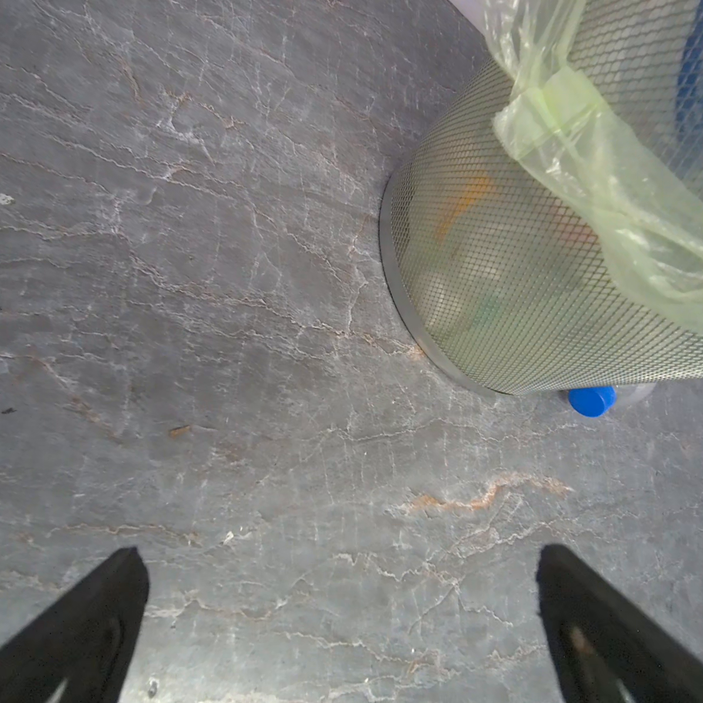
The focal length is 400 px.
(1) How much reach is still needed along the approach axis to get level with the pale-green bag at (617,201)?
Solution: 0.088 meters
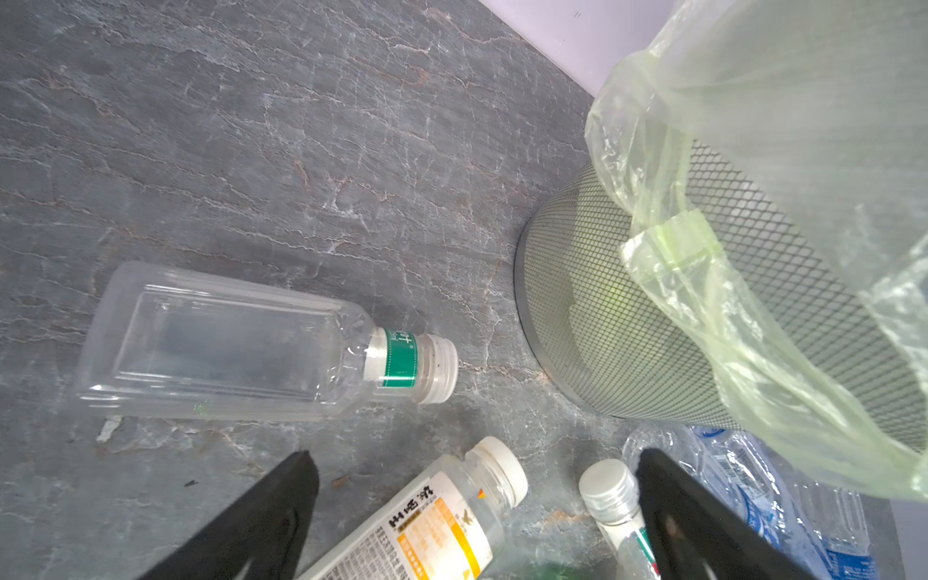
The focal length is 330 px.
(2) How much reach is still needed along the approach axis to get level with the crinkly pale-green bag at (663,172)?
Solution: 0.091 meters
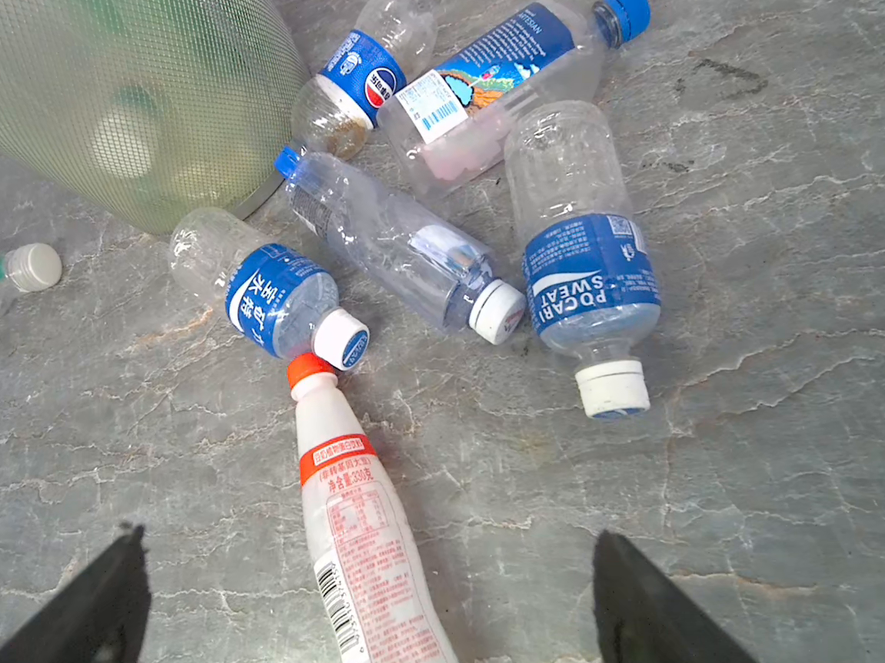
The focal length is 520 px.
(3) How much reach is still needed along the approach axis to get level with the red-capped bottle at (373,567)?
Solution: 0.101 meters
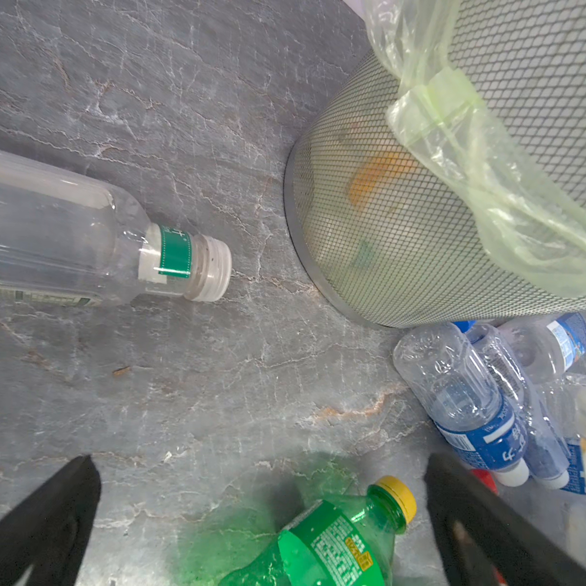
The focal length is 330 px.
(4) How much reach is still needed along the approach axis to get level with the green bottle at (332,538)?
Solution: 0.052 meters
